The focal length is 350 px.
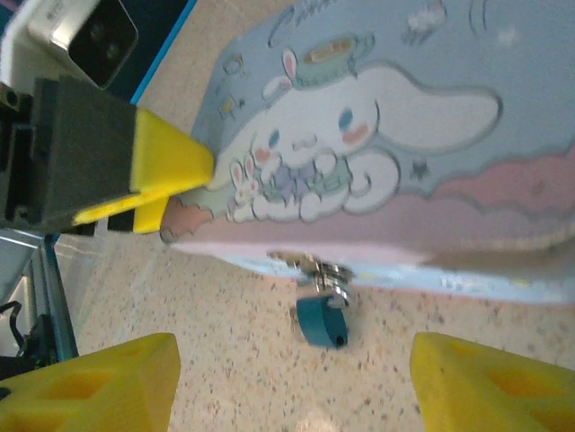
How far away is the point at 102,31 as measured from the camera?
0.609 feet

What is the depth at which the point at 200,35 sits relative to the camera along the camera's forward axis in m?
0.479

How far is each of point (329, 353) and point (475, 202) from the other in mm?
119

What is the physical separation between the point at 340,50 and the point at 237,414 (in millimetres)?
193

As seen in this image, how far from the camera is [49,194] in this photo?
0.134 meters

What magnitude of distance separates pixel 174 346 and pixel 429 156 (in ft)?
0.278

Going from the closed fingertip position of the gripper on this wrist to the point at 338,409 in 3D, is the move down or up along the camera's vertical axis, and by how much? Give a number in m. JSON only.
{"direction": "down", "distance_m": 0.053}

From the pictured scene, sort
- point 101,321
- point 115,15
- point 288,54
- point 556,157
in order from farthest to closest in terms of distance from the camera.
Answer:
1. point 101,321
2. point 115,15
3. point 288,54
4. point 556,157

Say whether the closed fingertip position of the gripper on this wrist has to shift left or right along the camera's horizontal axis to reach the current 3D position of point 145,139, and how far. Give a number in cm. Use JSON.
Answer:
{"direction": "left", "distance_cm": 5.9}

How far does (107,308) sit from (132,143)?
0.271m

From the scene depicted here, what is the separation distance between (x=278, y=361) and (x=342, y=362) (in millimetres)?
41

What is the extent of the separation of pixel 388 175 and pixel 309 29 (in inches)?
3.65

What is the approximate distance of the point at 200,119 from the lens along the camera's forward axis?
0.637 ft

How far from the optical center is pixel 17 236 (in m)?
0.590

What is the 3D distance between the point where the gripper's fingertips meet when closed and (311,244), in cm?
3.3

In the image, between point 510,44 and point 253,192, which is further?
point 253,192

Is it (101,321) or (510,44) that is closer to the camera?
(510,44)

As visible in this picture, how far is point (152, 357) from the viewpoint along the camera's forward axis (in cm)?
7.9

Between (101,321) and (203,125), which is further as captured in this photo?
(101,321)

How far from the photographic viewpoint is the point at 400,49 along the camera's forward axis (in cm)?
11.6

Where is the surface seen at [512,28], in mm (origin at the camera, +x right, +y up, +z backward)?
(59, 51, -93)

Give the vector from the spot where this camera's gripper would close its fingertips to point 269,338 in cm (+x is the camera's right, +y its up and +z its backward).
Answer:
(-1.3, -3.4, -11.1)

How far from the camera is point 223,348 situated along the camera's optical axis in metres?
0.225

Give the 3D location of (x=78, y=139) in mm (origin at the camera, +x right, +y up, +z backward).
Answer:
(-83, 32, -137)

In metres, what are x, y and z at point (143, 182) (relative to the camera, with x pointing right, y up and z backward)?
(-0.058, 0.015, -0.140)

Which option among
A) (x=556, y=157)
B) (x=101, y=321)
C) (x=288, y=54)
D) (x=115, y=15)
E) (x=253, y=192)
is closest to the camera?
(x=556, y=157)

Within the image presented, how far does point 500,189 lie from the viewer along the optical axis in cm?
8.0
